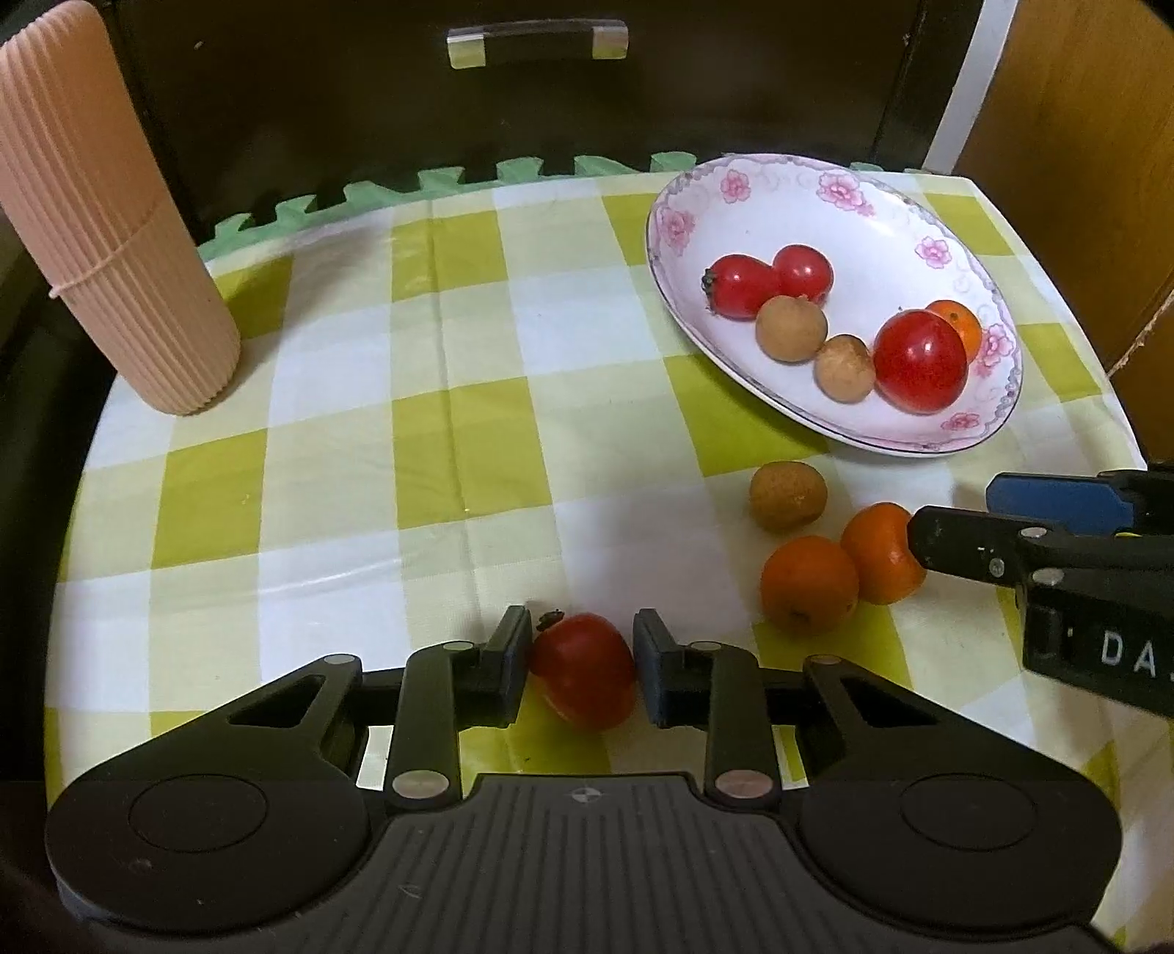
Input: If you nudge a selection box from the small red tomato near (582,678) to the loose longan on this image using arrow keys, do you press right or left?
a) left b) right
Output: b
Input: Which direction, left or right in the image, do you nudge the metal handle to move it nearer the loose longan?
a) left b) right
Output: b
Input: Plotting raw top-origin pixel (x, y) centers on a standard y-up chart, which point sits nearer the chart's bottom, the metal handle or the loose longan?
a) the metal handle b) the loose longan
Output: a
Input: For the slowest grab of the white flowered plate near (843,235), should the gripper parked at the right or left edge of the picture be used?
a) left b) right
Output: a
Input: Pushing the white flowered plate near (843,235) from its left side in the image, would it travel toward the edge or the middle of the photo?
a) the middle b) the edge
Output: b
